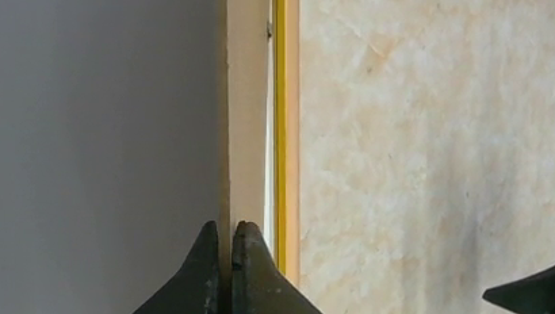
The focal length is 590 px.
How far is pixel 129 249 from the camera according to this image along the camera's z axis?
0.348 m

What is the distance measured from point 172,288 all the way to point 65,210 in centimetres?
24.1

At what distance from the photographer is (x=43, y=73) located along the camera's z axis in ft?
0.991

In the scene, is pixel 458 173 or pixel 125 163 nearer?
pixel 125 163

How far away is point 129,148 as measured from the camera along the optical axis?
344mm

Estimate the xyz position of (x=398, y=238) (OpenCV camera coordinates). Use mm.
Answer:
(112, 77, 559)

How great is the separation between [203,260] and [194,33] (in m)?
0.277

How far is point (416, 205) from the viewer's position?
57.8cm

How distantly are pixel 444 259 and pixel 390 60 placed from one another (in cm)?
23.0

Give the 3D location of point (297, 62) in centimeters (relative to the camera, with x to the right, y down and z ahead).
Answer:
(1.3, -6.9, 43.4)

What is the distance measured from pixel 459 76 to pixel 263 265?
1.801ft

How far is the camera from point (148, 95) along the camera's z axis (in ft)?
1.149

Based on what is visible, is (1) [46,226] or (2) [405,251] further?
(2) [405,251]

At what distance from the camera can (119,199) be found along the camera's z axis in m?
0.341

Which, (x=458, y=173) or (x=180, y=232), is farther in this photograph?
(x=458, y=173)

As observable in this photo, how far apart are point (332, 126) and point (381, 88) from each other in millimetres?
72

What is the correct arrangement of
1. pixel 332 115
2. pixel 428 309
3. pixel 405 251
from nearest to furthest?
pixel 332 115 → pixel 405 251 → pixel 428 309

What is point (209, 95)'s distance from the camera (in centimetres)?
38.4

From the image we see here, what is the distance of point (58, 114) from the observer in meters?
0.310

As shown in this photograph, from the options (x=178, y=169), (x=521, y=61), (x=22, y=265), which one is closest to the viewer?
(x=22, y=265)

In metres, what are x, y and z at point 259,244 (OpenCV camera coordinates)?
(-0.004, 0.019, 0.128)

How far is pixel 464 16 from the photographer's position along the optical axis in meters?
0.613

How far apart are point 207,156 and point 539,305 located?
42.1 cm
